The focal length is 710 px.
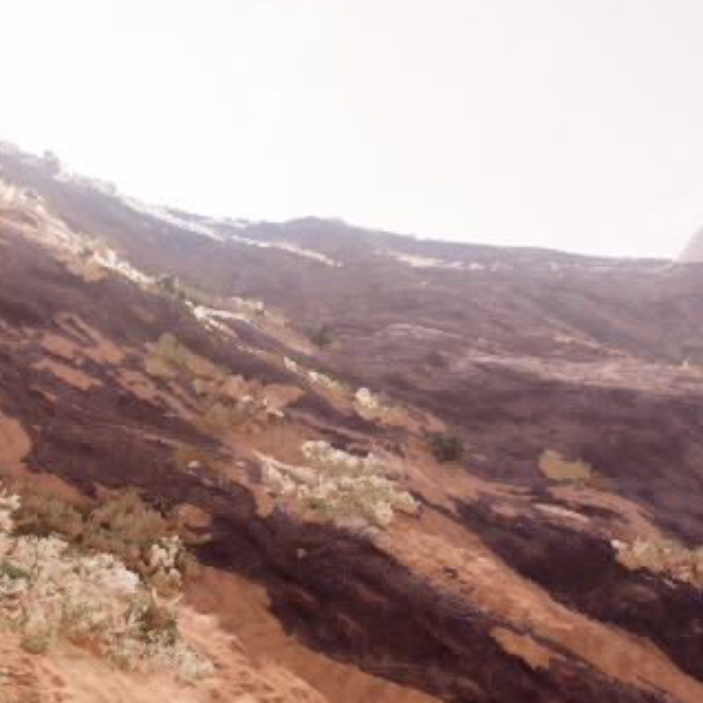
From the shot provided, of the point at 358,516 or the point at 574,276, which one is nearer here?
the point at 358,516

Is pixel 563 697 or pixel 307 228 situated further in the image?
pixel 307 228

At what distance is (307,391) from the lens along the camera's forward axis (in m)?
13.4

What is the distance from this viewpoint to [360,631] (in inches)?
266

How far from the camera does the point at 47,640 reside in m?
3.90

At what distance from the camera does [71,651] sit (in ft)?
13.1

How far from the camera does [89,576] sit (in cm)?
525

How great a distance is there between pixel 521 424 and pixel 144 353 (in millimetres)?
8435

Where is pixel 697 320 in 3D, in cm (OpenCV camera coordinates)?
(1442, -107, 3359)

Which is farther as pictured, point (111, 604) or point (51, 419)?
point (51, 419)

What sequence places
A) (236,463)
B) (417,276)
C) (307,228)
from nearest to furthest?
(236,463), (417,276), (307,228)

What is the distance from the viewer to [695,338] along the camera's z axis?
31.9 m

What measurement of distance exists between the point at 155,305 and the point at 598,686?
959 centimetres

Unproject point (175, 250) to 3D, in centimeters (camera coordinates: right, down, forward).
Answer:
(-645, -360, 2520)

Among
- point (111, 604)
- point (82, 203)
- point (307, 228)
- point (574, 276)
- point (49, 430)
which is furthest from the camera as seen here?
point (307, 228)

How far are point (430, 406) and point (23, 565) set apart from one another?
12013 millimetres

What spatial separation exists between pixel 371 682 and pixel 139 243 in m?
20.4

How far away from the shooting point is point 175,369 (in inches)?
446

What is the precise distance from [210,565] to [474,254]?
112 ft

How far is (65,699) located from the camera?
3405mm

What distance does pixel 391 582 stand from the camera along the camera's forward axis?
7409 millimetres

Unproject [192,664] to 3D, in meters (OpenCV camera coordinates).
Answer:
(-1.08, 2.14, 4.51)

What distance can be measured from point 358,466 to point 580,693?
172 inches
